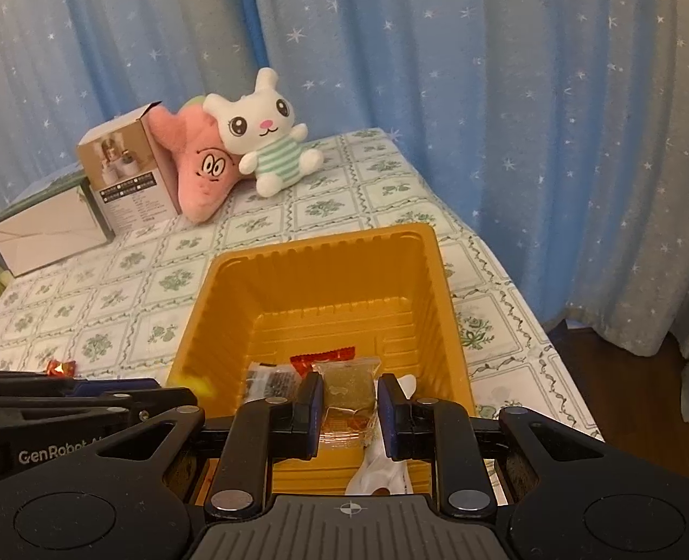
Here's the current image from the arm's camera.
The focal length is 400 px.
Which of the flat pale box at 47,231 and the spot at 618,513 is the camera farther from?
the flat pale box at 47,231
Is the gap between the camera and the spot at 290,2 smaller than 1000 millimeters? Answer yes or no.
yes
Which one is farther, camera-wise: the spot at 271,258 or the spot at 102,131?
the spot at 102,131
Which one is less deep in the scene, the spot at 480,191 or the spot at 197,383?
the spot at 197,383
